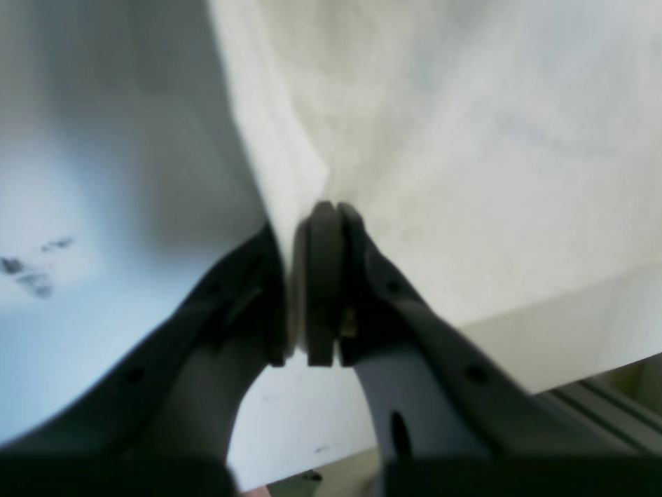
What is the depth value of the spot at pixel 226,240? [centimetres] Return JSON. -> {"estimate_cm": 10.9}
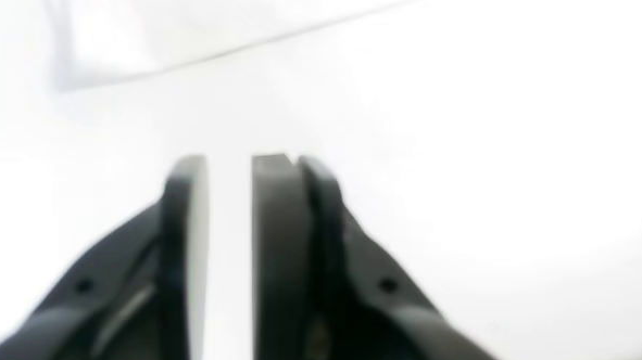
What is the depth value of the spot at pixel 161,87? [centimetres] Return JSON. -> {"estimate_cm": 27.6}
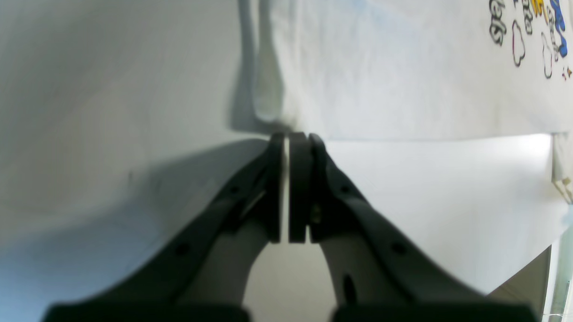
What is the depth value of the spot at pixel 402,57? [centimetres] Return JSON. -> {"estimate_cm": 16.1}
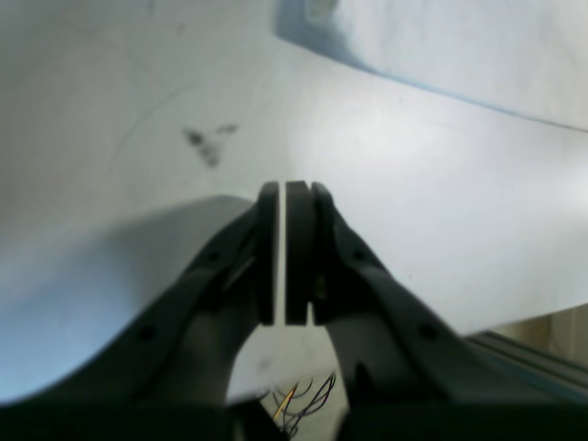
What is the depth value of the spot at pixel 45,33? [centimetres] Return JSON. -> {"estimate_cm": 9.2}
